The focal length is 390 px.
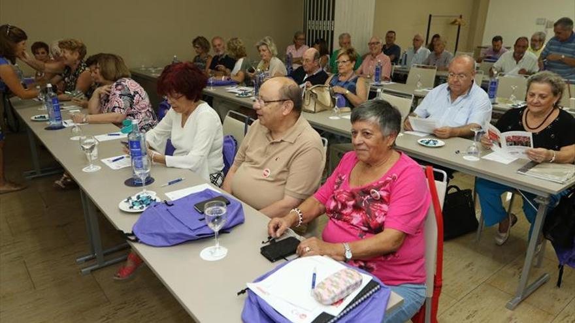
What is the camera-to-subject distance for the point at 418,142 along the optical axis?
2930 mm

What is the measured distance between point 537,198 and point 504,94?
320 cm

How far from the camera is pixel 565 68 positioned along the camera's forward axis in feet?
18.8

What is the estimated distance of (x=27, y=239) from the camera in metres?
3.09

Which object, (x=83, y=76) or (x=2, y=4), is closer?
(x=83, y=76)

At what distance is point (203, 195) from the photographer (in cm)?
180

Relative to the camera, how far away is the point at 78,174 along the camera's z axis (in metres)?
2.26

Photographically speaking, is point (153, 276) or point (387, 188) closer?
point (387, 188)

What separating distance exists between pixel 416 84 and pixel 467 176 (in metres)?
1.89

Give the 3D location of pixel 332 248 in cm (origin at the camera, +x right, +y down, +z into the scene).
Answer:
(17, 33, 148)

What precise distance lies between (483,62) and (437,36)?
1.52 metres

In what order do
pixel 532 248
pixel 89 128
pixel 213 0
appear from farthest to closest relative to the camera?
1. pixel 213 0
2. pixel 89 128
3. pixel 532 248

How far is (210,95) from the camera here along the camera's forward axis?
17.2ft

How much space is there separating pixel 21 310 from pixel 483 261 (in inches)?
119

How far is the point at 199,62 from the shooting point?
22.5ft

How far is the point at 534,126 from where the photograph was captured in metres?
2.67

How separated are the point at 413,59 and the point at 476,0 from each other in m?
4.37

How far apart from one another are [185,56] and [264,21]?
6.29 ft

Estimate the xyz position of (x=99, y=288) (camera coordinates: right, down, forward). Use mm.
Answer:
(-1207, 815, 2516)

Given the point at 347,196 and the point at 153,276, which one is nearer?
the point at 347,196

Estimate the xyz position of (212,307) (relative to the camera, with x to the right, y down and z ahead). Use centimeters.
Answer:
(-23, 45, 121)

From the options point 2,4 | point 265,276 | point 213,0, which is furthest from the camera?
point 213,0

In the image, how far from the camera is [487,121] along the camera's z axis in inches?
125
